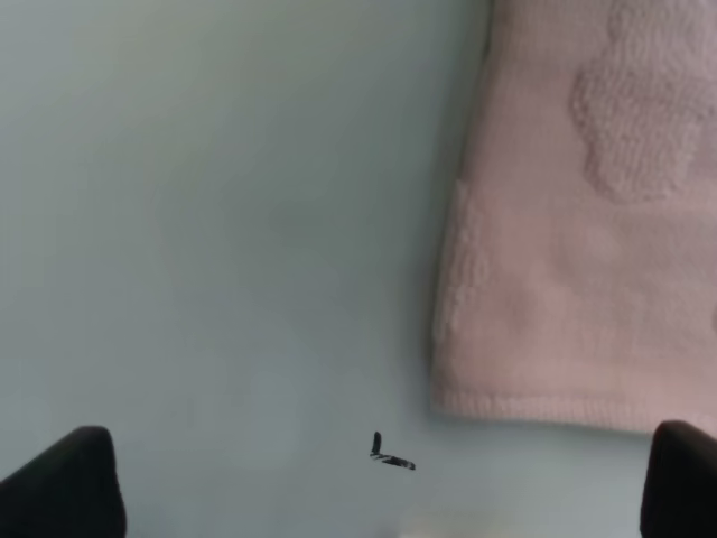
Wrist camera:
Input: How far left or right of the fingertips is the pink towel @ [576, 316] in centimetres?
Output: right by 4.7cm
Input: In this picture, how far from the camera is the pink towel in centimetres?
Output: about 15.9cm
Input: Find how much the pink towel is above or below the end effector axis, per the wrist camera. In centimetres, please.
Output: up by 0.4cm
